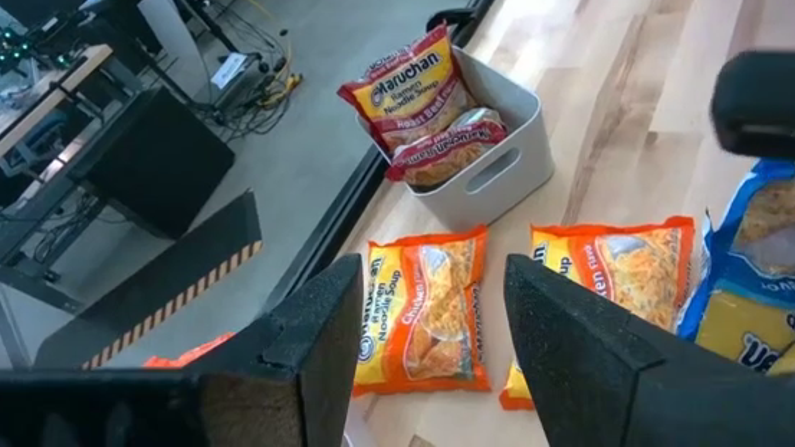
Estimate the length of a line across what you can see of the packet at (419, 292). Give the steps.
Actual span ~ 13.5 cm
Endpoints: (419, 236), (421, 389)
Apparent span = sqrt((421 - 419)**2 + (389 - 236)**2) = 153 px
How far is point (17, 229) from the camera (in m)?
2.433
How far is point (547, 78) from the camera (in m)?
0.535
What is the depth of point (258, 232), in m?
2.223
